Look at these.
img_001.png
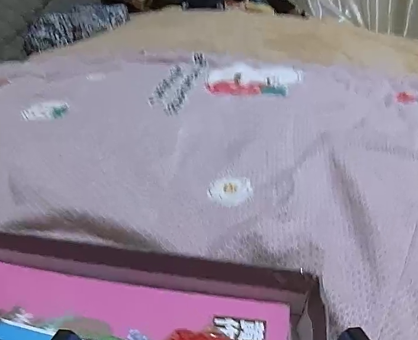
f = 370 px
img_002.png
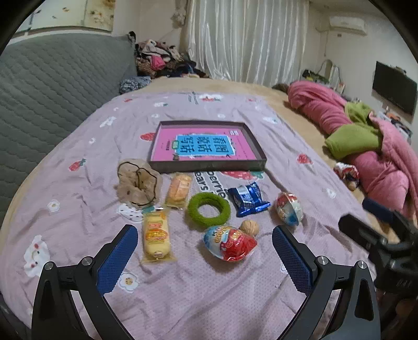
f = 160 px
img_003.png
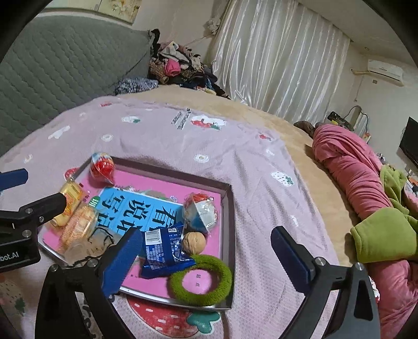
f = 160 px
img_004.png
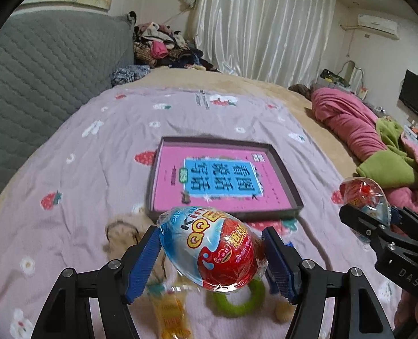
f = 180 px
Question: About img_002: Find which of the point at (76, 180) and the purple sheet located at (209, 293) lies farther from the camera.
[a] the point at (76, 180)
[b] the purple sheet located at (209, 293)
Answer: [a]

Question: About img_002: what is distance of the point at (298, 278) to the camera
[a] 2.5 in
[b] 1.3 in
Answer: [a]

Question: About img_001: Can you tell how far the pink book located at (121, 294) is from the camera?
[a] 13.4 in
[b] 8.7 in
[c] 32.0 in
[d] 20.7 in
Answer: [b]

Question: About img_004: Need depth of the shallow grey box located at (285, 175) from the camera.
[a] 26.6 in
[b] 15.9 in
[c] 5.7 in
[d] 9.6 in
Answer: [b]

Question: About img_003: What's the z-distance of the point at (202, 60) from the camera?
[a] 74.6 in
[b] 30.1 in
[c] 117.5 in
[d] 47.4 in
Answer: [a]

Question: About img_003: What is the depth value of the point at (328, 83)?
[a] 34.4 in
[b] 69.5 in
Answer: [b]

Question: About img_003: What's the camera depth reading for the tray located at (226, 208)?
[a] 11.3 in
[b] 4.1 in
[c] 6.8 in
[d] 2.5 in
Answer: [a]

